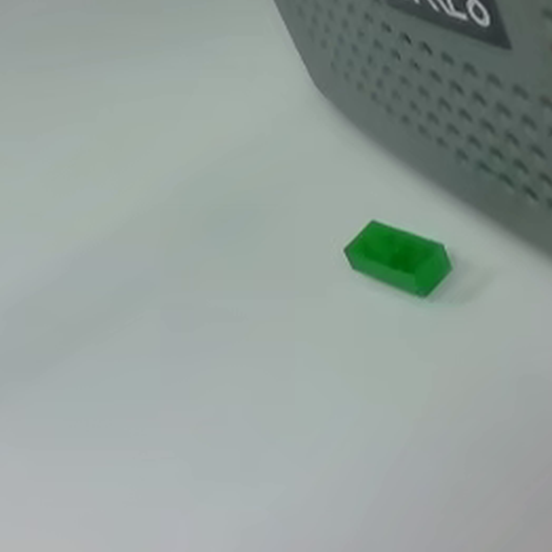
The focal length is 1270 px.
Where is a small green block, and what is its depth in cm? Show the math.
Location: (397, 258)
Edge pixels: (350, 242), (446, 275)
Size in the image = √((446 − 350)² + (275 − 242)²) = 102 px
Real size ≈ 3.4 cm
Depth = focal length × real size ÷ size in the image = 1270 × 3.4 ÷ 102 = 42.3 cm
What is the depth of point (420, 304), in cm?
39.6
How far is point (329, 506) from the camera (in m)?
0.35
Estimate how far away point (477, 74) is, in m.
0.34
